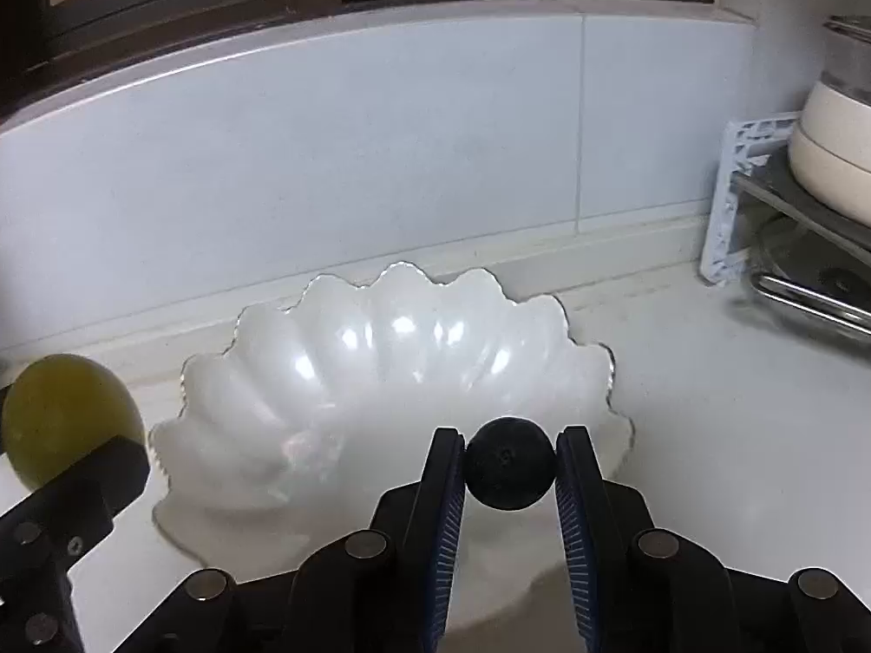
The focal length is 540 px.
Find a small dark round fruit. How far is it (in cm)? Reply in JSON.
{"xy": [508, 460], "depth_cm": 11.5}
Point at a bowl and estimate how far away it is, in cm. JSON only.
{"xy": [325, 401], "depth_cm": 36.9}
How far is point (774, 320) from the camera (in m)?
0.452
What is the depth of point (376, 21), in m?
0.340
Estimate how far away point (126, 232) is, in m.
0.335
